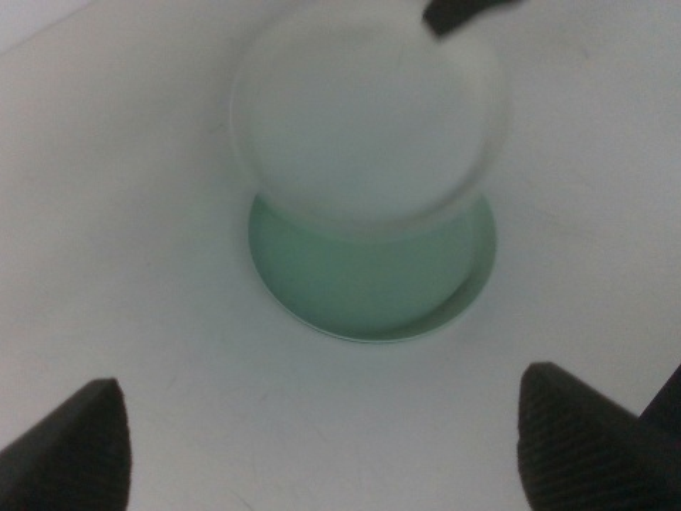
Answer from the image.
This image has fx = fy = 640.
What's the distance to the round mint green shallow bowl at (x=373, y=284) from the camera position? 476 mm
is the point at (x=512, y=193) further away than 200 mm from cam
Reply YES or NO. YES
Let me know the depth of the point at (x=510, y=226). 509 mm
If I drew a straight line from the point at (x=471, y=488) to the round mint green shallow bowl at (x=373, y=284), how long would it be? 154 mm
